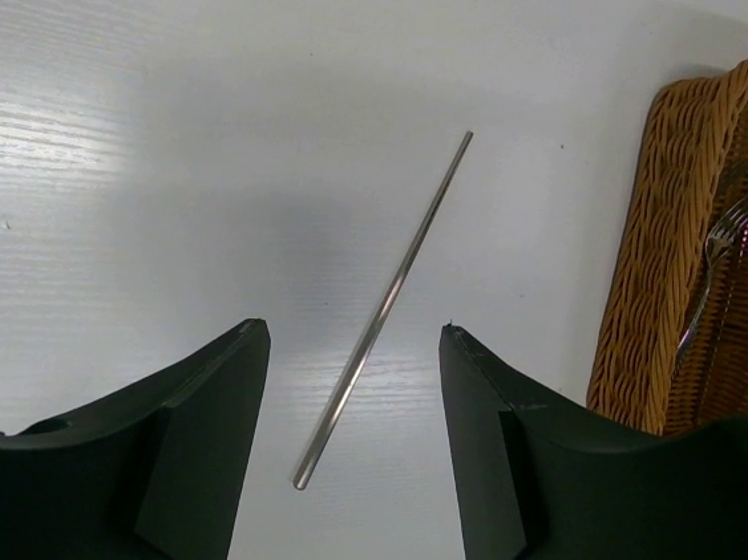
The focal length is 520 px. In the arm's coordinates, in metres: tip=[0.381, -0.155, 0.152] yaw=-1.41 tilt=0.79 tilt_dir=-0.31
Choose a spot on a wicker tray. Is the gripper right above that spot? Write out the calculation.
Wicker tray: at (714, 128)
Where the gripper would land: (253, 261)
Gap right in the picture ≈ 0.248 m
Gap up in the picture ≈ 0.071 m
Picture right, in the arm's axes = (cos(yaw), sin(yaw)) = (cos(-1.41), sin(-1.41)) = (0.160, -0.987)
Picture up, in the arm's axes = (-sin(yaw), cos(yaw)) = (0.987, 0.160)
Move = gap right × picture right + gap up × picture up = 0.248 × (0.160, -0.987) + 0.071 × (0.987, 0.160) = (0.110, -0.233) m
Goal = tip + move = (0.381, -0.155) + (0.110, -0.233) = (0.491, -0.388) m
Distance to move = √(0.110² + (-0.233)²) = 0.258 m
Lined up (within 0.02 m)? 0.258 ≥ 0.02, so no
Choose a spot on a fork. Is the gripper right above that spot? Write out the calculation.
Fork: at (730, 230)
Where the gripper would land: (253, 261)
Gap right in the picture ≈ 0.353 m
Gap up in the picture ≈ 0.004 m
Picture right, in the arm's axes = (cos(yaw), sin(yaw)) = (cos(-1.41), sin(-1.41)) = (0.160, -0.987)
Picture up, in the arm's axes = (-sin(yaw), cos(yaw)) = (0.987, 0.160)
Move = gap right × picture right + gap up × picture up = 0.353 × (0.160, -0.987) + 0.004 × (0.987, 0.160) = (0.060, -0.348) m
Goal = tip + move = (0.381, -0.155) + (0.060, -0.348) = (0.441, -0.503) m
Distance to move = √(0.060² + (-0.348)²) = 0.353 m
Lined up (within 0.02 m)? 0.353 ≥ 0.02, so no
